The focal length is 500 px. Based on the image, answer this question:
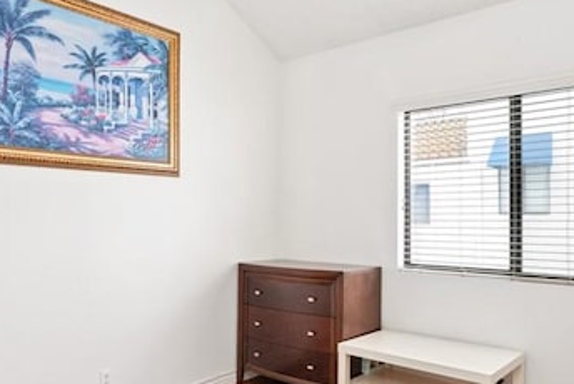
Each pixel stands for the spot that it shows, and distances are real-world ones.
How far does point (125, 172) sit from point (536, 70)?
7.92 ft

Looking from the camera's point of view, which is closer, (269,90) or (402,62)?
(402,62)

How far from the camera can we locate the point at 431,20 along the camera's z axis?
3206 millimetres

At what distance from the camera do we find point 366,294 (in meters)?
3.22

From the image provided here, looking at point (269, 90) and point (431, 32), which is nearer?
point (431, 32)

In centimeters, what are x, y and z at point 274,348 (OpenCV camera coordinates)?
(-8, 108, 337)

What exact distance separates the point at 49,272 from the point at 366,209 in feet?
6.63

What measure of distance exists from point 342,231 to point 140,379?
167cm

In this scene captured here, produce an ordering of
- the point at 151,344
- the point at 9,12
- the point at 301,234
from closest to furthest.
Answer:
the point at 9,12, the point at 151,344, the point at 301,234

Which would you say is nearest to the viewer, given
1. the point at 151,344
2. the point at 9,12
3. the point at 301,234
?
the point at 9,12

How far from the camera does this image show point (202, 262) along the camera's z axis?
3.43 metres

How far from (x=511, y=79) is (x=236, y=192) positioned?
1972mm

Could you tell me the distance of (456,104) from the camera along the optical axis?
3116 millimetres

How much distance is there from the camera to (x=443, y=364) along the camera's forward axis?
249 cm

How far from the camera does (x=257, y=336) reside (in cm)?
348

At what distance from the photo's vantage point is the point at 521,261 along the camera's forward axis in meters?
2.84

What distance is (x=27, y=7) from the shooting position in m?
2.62

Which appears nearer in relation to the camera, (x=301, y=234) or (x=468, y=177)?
(x=468, y=177)

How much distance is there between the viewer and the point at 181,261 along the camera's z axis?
129 inches

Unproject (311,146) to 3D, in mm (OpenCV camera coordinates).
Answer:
(194, -340, 3846)

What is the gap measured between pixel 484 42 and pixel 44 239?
2709mm

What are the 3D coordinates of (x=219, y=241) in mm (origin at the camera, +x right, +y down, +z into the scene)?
(-474, 360, 3553)

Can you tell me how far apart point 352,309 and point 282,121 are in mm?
1686
